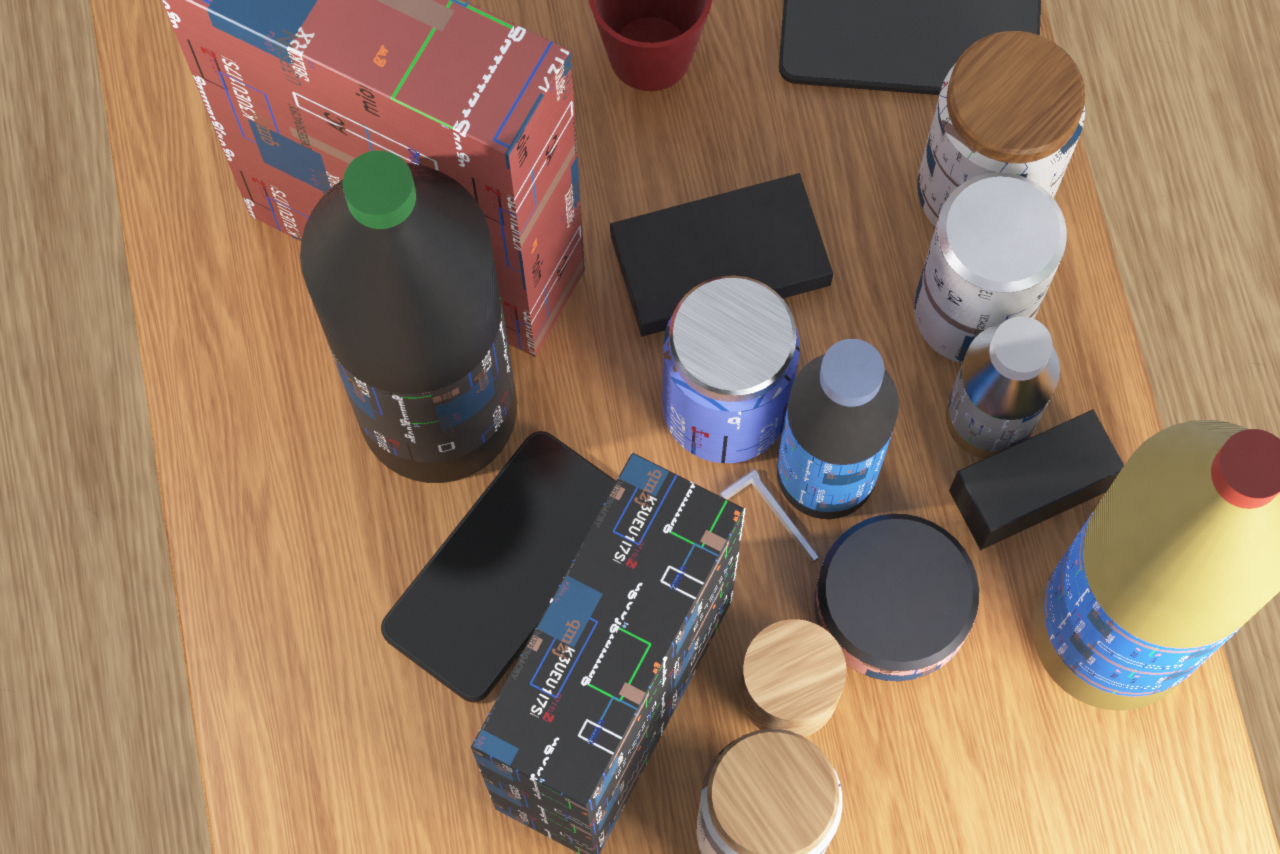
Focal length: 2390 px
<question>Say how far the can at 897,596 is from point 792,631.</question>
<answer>Roughly 0.06 m</answer>
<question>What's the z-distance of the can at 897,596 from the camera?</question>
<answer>Roughly 1.25 m</answer>
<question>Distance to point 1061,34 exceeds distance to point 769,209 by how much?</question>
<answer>Roughly 1.10 m</answer>
